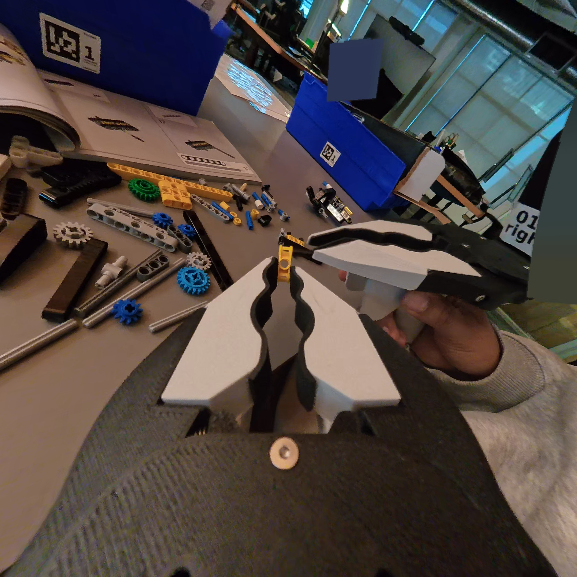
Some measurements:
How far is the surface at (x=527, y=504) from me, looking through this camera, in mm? It's roughly 128 millimetres from the lens.
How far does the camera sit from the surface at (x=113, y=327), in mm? 127 millimetres, roughly.
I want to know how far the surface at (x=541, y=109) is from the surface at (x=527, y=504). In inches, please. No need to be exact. Roughly 276 inches in a straight line.
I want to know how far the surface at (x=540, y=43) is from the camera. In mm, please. I'd estimate 3796 millimetres.
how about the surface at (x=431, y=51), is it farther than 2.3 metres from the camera yes
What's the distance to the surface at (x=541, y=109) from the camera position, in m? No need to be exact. 4.39 metres.
